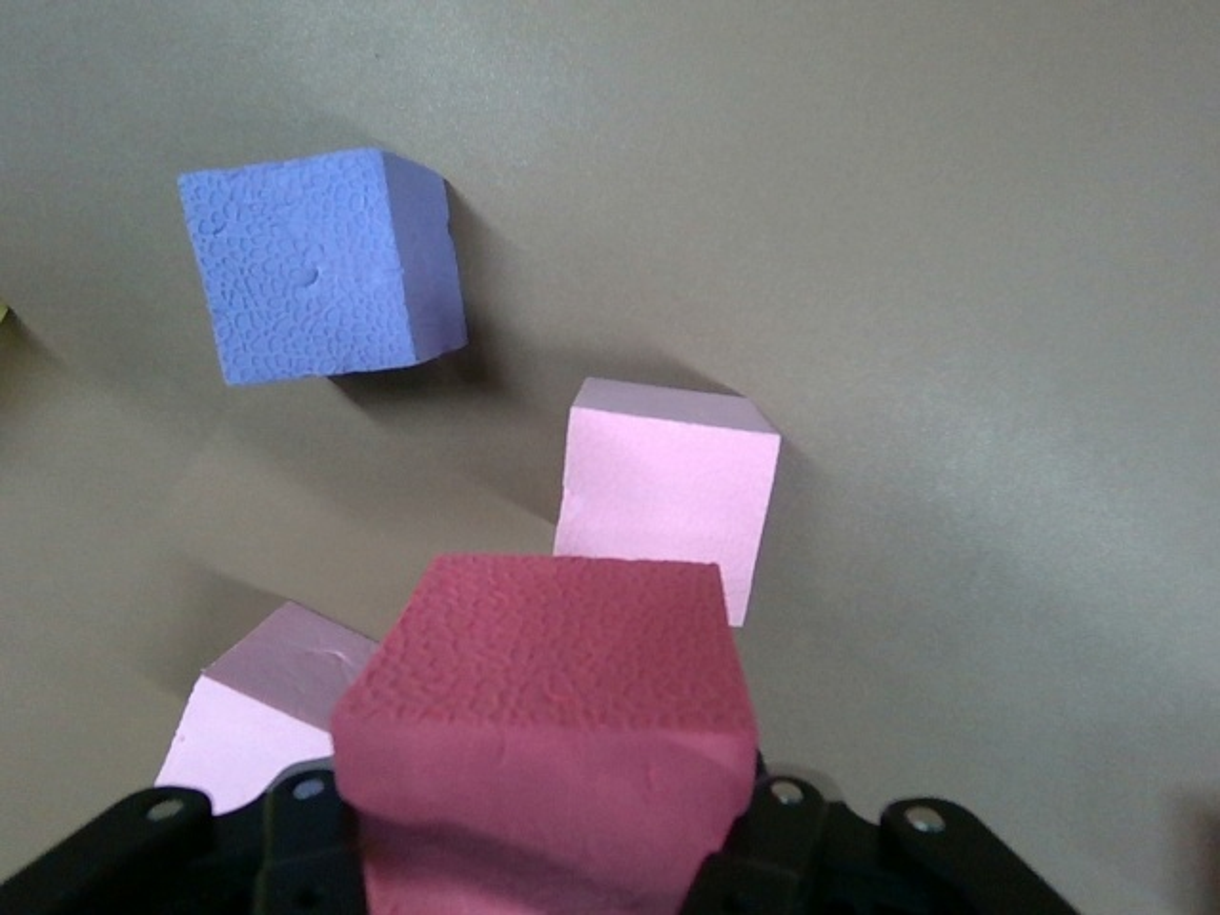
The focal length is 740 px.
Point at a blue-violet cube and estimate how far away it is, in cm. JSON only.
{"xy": [321, 264], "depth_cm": 20.4}
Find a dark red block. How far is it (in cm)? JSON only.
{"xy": [553, 734], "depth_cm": 9.9}
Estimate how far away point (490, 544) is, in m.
0.28
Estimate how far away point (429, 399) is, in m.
0.27
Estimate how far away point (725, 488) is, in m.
0.21
